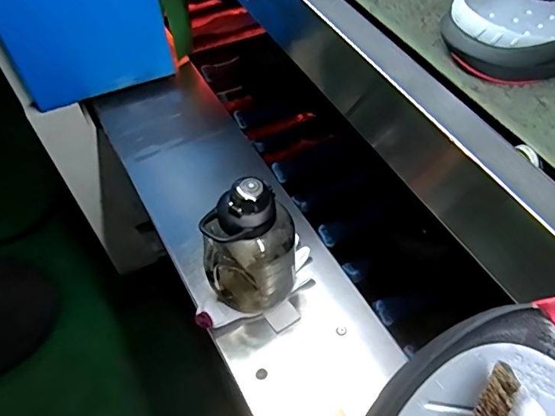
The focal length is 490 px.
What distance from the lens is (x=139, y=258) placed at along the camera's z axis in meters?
1.401

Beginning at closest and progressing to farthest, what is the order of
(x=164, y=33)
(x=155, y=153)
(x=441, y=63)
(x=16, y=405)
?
(x=441, y=63) < (x=155, y=153) < (x=164, y=33) < (x=16, y=405)

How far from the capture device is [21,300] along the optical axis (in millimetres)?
1445

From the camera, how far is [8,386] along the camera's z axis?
1368mm

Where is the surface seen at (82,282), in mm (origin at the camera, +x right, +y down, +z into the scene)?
(-566, 223, 1509)

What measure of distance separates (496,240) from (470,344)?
1.451ft

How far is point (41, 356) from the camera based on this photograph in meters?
1.416

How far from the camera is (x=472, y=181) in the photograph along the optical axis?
66.4 cm

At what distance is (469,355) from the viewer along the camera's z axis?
0.913 ft

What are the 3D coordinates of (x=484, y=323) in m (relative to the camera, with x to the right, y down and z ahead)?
(0.123, 0.069, 0.274)

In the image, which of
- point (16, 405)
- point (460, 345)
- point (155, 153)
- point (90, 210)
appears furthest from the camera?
point (16, 405)

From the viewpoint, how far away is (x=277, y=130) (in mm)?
1201

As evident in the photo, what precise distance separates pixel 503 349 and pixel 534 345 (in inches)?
0.76

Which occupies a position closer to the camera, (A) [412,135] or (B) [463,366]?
(B) [463,366]

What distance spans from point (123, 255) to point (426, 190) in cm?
93.8

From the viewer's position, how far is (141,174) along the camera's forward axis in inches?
37.77

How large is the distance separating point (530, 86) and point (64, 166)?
0.954 m

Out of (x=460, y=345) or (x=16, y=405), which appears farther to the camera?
(x=16, y=405)

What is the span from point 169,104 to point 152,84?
61mm

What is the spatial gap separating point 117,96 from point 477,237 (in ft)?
2.578

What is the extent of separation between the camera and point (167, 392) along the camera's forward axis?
4.831ft

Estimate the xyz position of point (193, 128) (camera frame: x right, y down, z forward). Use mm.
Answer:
(-168, -162, 1055)

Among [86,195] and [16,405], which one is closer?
[86,195]
